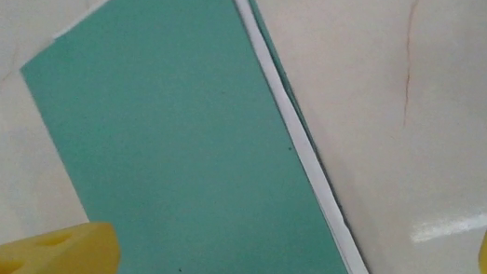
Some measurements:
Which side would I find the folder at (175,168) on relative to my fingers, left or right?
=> left
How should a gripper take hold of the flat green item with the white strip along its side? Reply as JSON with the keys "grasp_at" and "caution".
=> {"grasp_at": "an edge, with one finger above and one below", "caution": "grip gently so it does not bend or crease"}
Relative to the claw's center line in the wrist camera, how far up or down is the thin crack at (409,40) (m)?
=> 0.022 up
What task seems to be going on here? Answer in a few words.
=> Possibly reaching for a flat green item
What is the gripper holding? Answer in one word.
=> Nothing
